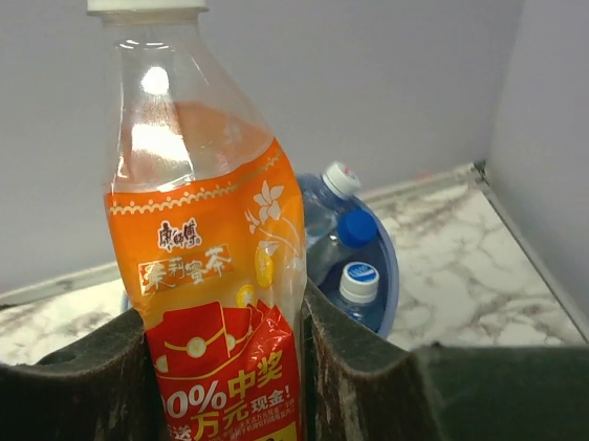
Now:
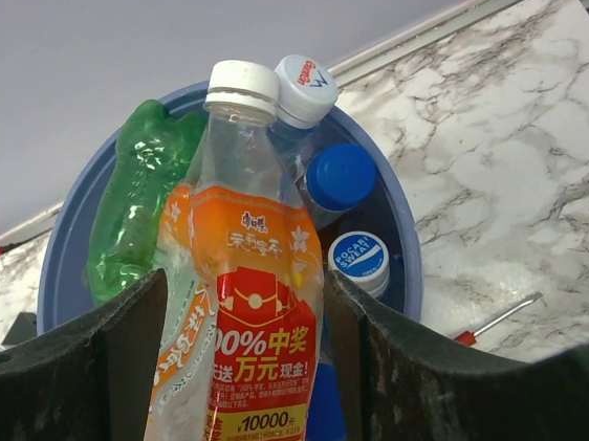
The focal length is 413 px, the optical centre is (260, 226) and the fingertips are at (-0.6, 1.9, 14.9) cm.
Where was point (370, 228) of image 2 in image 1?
[370, 262]
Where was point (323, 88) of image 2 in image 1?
[354, 179]
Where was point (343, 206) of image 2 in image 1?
[356, 244]
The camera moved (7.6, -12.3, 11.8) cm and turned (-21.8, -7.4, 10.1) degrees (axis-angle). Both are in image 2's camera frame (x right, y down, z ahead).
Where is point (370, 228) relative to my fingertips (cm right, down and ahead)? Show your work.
In image 1: (370, 262)
Lens distortion: small
Corrected for the turn = (370, 262) rotated by (21.8, 7.4, -10.1) degrees = (428, 72)
Disparity in y = 72 - 228 = -156 px
Pixels from centre = 72 - 226 = -154 px
Depth = (focal length * move down - pixels from centre * move ahead) / disparity = (413 * (-12.3) - (-154) * 11.8) / (-156) = (-5079.9 - (-1817.2)) / (-156) = -3262.7 / (-156) = 20.9 cm
Right of the camera = (x - centre x) * depth / focal length = (370 - 260) * 20.9 / 413 = 5.6 cm
Down from the camera = (y - centre y) * depth / focal length = (228 - 226) * 20.9 / 413 = 0.1 cm
Offset = (right, down, depth) - fingertips = (5.6, 0.1, 20.9) - (-0.6, 1.9, 14.9) = (6.2, -1.8, 6.0) cm
Would closing now pinch that exact spot? no
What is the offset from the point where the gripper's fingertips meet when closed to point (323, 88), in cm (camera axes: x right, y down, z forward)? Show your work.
In image 1: (354, 179)
Lens distortion: small
Corrected for the turn = (354, 179) rotated by (21.8, 7.4, -10.1) degrees = (403, -27)
Disparity in y = -27 - 88 = -115 px
Pixels from centre = -27 - 226 = -253 px
Depth = (focal length * move down - pixels from centre * move ahead) / disparity = (413 * (-12.3) - (-253) * 11.8) / (-115) = (-5079.9 - (-2985.4)) / (-115) = -2094.5 / (-115) = 18.2 cm
Right of the camera = (x - centre x) * depth / focal length = (323 - 260) * 18.2 / 413 = 2.8 cm
Down from the camera = (y - centre y) * depth / focal length = (88 - 226) * 18.2 / 413 = -6.1 cm
Offset = (right, down, depth) - fingertips = (2.8, -6.1, 18.2) - (-0.6, 1.9, 14.9) = (3.4, -8.0, 3.3) cm
Would closing now pinch that exact spot? no
